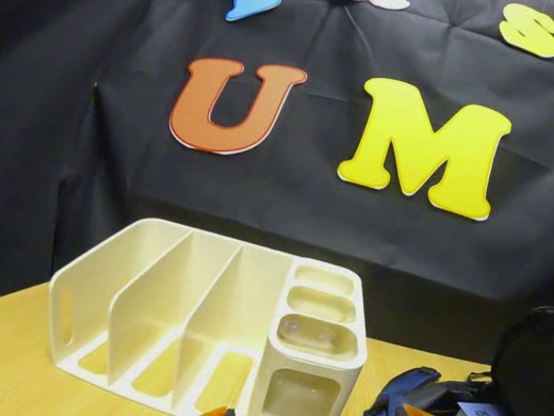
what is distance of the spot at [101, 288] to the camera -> 402mm
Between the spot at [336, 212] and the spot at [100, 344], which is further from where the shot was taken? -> the spot at [336, 212]
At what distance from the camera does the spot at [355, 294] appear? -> 405mm
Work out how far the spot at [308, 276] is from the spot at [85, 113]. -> 793mm
